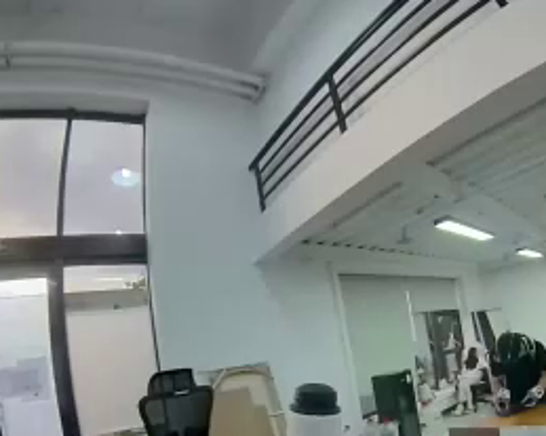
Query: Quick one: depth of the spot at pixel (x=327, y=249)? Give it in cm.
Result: 483 centimeters.
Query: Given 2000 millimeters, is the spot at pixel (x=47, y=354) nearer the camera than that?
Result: No.
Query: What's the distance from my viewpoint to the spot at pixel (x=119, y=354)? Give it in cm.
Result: 325 centimeters.
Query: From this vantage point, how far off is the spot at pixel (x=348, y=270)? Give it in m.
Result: 4.88 meters.
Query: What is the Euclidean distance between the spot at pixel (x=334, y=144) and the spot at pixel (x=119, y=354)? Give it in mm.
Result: 3172 millimeters.
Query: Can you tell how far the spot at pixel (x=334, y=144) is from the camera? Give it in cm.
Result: 297 centimeters.
